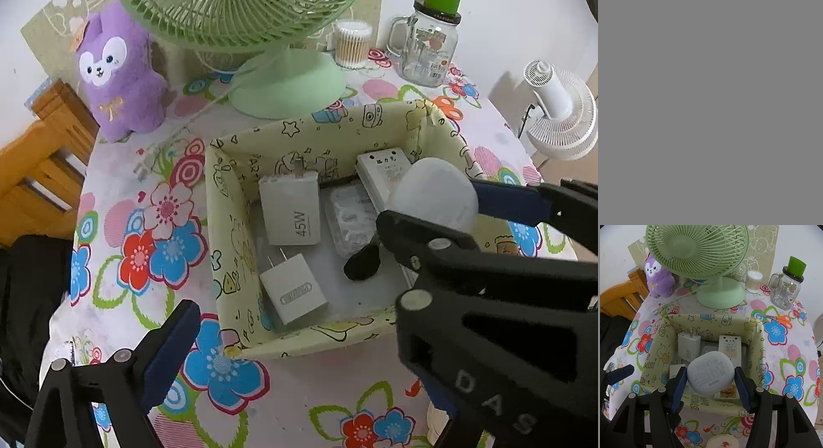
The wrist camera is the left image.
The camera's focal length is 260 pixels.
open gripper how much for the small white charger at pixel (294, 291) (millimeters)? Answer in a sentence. The width across the small white charger at pixel (294, 291) works out to 39 mm.
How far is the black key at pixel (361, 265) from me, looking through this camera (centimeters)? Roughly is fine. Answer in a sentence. The range from the camera to the black key at pixel (361, 265) is 21 cm.
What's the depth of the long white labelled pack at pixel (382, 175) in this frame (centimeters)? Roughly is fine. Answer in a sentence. The long white labelled pack at pixel (382, 175) is at a depth of 20 cm.
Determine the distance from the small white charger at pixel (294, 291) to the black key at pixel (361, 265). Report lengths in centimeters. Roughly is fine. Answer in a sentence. Taking depth into account, the small white charger at pixel (294, 291) and the black key at pixel (361, 265) are 6 cm apart.
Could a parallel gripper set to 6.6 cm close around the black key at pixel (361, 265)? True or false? true
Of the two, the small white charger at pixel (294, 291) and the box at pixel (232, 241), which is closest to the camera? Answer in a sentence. Measured from the camera, the closer of the small white charger at pixel (294, 291) and the box at pixel (232, 241) is the box.
